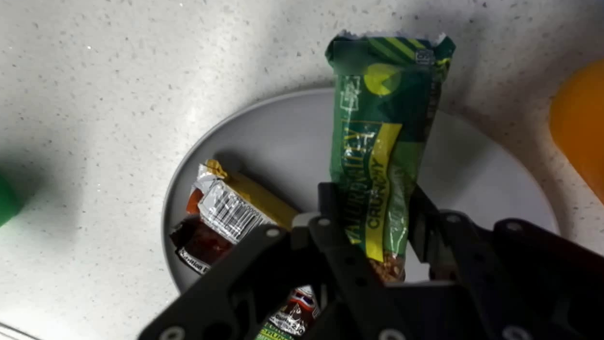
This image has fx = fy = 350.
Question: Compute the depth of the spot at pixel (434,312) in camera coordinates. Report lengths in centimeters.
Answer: 8.8 centimeters.

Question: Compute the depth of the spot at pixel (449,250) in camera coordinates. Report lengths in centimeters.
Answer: 10.4 centimeters.

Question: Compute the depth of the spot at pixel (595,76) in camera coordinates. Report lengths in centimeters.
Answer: 16.3 centimeters.

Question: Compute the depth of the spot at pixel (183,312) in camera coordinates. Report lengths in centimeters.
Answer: 8.6 centimeters.

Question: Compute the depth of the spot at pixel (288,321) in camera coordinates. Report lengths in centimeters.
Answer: 24.8 centimeters.

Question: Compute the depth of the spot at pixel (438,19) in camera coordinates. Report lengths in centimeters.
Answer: 17.7 centimeters.

